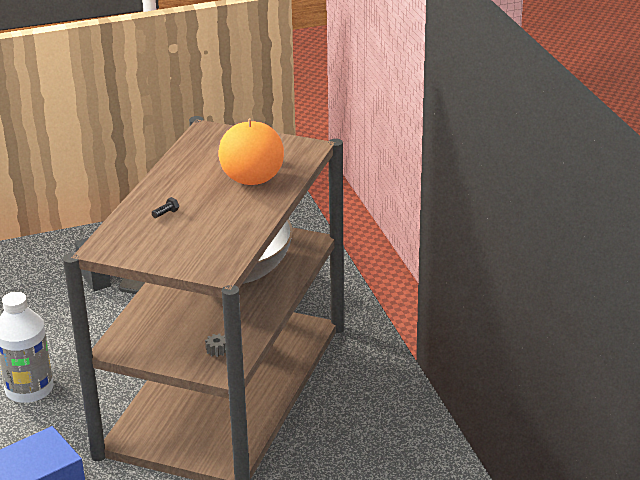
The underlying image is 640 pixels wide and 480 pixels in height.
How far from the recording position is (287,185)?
1703mm

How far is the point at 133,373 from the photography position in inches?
64.71

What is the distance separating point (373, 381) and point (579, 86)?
47.1 centimetres

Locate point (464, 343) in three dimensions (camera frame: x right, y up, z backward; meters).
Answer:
(0.241, -0.173, -2.325)

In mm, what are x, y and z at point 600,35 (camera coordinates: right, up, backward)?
(847, 617, -4209)

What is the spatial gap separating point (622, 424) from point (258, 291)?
50.5cm

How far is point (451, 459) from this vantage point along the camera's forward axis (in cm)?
172.9

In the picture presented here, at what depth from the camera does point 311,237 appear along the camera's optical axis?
6.125 feet

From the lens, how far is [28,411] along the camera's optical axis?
1.82 meters

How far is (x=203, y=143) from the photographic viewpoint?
1.79 m

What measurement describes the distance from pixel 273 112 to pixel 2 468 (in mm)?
840

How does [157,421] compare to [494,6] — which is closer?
[157,421]

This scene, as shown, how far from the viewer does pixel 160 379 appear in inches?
64.30

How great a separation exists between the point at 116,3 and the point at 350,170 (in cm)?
78.6

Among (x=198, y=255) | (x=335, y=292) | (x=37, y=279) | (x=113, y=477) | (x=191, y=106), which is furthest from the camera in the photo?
(x=191, y=106)

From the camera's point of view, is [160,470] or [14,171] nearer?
[160,470]

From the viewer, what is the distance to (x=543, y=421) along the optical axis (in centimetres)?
206.4
